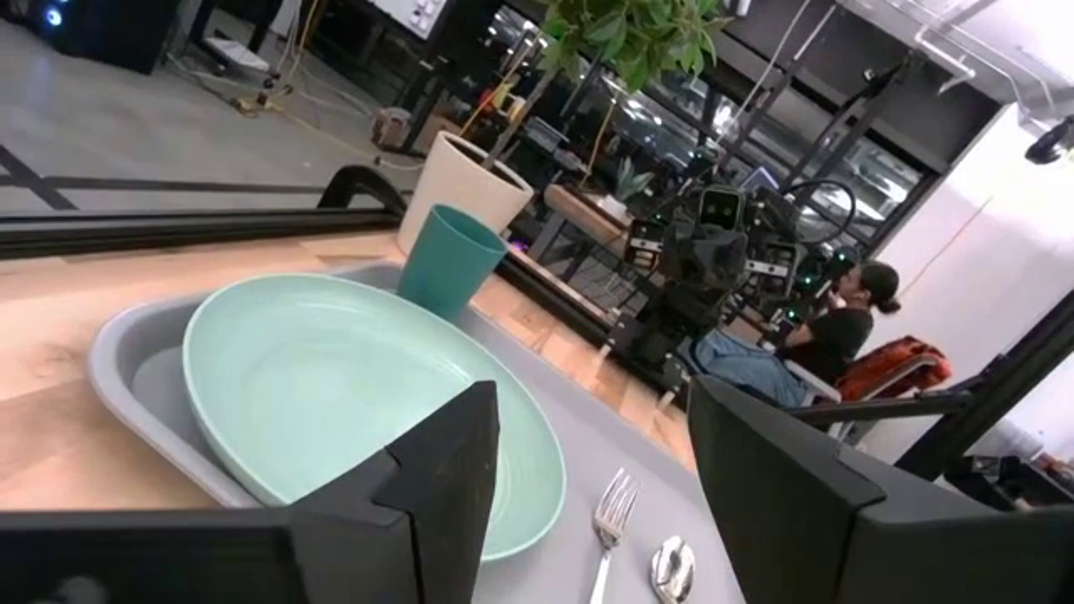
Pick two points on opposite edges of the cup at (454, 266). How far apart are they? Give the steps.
Actual span ≈ 6.8 cm
Edge pixels: (414, 245), (482, 281)
Apparent span = √((482 - 414)² + (281 - 245)²) = 77 px
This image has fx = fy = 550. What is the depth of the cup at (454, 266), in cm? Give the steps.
Depth = focal length · actual span / apparent span = 550 · 6.8 / 77 = 48.6 cm
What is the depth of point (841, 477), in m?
0.065
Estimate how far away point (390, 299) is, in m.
0.445
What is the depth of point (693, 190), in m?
0.616
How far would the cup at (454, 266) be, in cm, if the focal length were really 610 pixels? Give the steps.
Depth = focal length · actual span / apparent span = 610 · 6.8 / 77 = 53.9 cm
